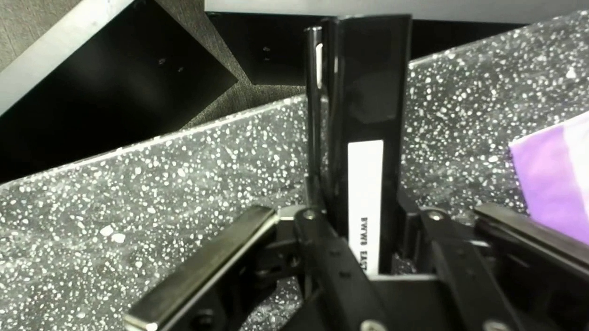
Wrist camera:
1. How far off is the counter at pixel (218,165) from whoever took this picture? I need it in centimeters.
Somewhere near 18.2 centimeters.
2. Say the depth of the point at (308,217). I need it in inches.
The depth is 4.8 inches.
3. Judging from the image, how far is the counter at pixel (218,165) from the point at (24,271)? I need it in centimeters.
Just about 12.2 centimeters.
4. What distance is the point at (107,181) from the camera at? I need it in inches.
Its depth is about 7.1 inches.
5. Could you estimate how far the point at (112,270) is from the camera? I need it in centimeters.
Depth: 19.0 centimeters.
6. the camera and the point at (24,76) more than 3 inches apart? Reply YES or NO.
YES
